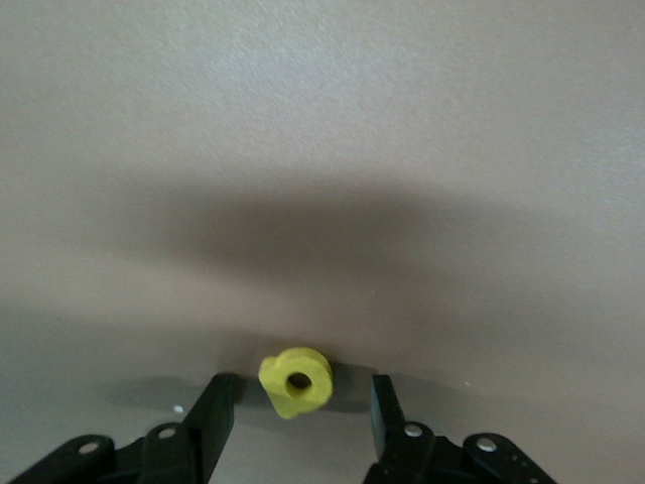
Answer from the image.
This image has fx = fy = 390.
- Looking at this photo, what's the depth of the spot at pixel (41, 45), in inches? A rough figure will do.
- Approximately 5 in
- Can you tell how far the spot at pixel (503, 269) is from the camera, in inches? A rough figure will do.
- Approximately 6 in
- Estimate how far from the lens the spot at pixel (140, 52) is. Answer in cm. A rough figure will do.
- Approximately 12 cm
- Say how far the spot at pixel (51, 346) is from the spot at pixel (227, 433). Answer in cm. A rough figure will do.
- Approximately 8 cm
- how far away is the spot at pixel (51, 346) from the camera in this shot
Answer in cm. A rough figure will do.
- Approximately 15 cm
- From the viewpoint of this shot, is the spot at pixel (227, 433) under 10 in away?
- Yep
